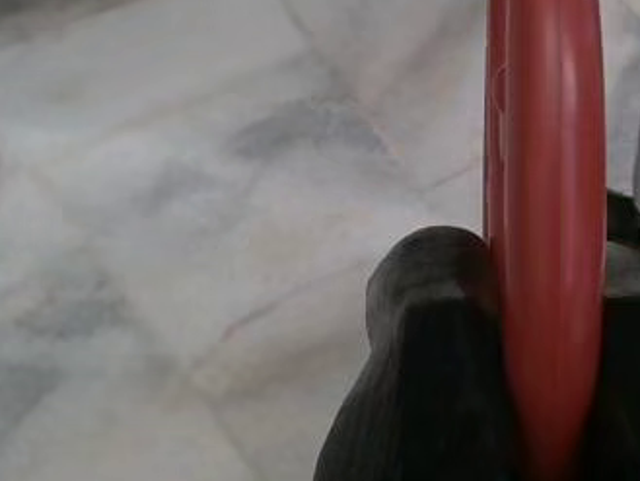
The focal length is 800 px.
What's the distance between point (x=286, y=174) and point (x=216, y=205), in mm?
73 mm
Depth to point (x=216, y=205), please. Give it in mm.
785 mm
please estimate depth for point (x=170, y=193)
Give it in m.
0.79 m
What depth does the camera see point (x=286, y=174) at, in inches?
31 in
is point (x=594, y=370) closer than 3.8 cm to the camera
no
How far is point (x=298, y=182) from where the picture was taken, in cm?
79 cm
